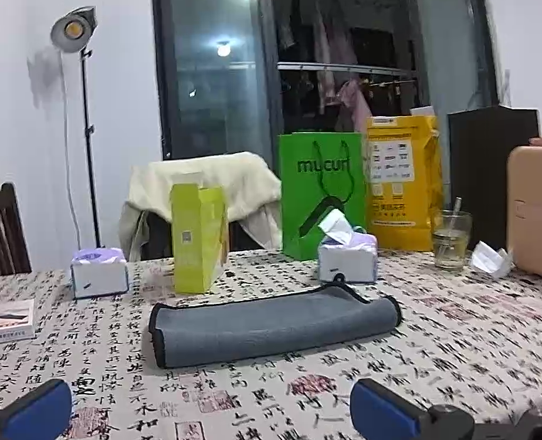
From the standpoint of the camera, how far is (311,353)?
0.468 m

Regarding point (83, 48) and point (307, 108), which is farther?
point (307, 108)

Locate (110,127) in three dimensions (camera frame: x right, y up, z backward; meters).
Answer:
(-0.802, 0.492, -2.104)

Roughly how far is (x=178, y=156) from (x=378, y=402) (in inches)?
92.02

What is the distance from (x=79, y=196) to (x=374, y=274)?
5.410 ft

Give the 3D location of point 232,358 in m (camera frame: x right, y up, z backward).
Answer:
(-0.040, -0.148, -0.453)

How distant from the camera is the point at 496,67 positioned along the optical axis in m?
2.793

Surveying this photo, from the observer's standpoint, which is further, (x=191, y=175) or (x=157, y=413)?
(x=191, y=175)

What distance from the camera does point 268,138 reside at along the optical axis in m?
2.531

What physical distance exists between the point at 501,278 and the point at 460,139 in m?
0.406

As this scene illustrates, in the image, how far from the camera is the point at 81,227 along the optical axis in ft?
6.482

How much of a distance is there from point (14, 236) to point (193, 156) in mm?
1282

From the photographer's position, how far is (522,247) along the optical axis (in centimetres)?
72.9

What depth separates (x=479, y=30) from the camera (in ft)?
9.151

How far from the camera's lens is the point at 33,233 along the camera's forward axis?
5.212 ft

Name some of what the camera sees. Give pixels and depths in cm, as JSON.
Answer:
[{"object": "lime-green carton", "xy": [197, 236], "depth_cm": 70.4}, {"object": "towel", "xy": [273, 327], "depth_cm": 48.0}, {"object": "tabletop", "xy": [420, 354], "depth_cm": 45.1}, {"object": "green paper bag", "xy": [323, 189], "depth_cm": 94.0}, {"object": "yellow bag", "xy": [405, 189], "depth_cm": 97.2}]

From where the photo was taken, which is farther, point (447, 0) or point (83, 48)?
point (447, 0)

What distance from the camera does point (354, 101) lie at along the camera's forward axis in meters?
3.211
